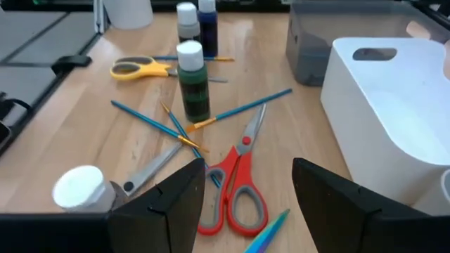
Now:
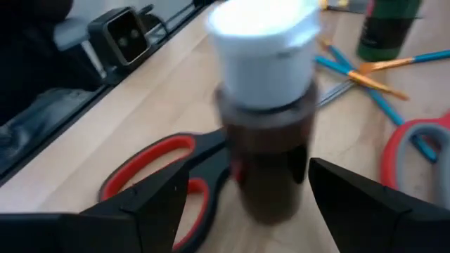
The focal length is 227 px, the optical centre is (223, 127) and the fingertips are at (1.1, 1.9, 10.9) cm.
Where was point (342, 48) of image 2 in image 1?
[176, 113]
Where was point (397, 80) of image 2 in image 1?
[207, 135]
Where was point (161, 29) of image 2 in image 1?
[20, 109]
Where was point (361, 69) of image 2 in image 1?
[188, 129]
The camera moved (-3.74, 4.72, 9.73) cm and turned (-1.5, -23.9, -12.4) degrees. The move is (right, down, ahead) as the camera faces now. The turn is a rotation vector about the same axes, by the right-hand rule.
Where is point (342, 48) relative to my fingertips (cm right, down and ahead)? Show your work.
Match in image 1: (176, 113)
Lens distortion: small
Corrected for the turn = (176, 113) rotated by (1.5, 23.9, 12.4) degrees = (276, 107)
Parallax in x = 276 - 342 = -66 px
Pixels from centre = 276 - 223 = 53 px
Depth = (focal length · move right - pixels from centre · move ahead) / parallax = (227 · (-3.74) - 53 · 9.73) / (-66) = (-848.98 - 515.69) / (-66) = -1364.67 / (-66) = 20.7 cm
Right of the camera = (x - centre x) · depth / focal length = (342 - 223) · 20.7 / 227 = 10.9 cm
Down from the camera = (y - centre y) · depth / focal length = (48 - 127) · 20.7 / 227 = -7.2 cm
From the fingertips = (right, down, depth) - fingertips = (10.9, -7.2, 20.7) - (1.1, 1.9, 10.9) = (9.8, -9.1, 9.8) cm
Would the fingertips close on that exact spot? no
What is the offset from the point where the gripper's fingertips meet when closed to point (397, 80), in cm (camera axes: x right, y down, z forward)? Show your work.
Match in image 1: (207, 135)
Lens distortion: small
Corrected for the turn = (207, 135) rotated by (1.5, 23.9, 12.4) degrees = (303, 136)
Parallax in x = 303 - 397 = -94 px
Pixels from centre = 303 - 223 = 80 px
Depth = (focal length · move right - pixels from centre · move ahead) / parallax = (227 · (-3.74) - 80 · 9.73) / (-94) = (-848.98 - 778.4) / (-94) = -1627.38 / (-94) = 17.3 cm
Right of the camera = (x - centre x) · depth / focal length = (397 - 223) · 17.3 / 227 = 13.3 cm
Down from the camera = (y - centre y) · depth / focal length = (80 - 127) · 17.3 / 227 = -3.6 cm
From the fingertips = (right, down, depth) - fingertips = (13.3, -3.6, 17.3) - (1.1, 1.9, 10.9) = (12.2, -5.5, 6.4) cm
Would the fingertips close on that exact spot? no
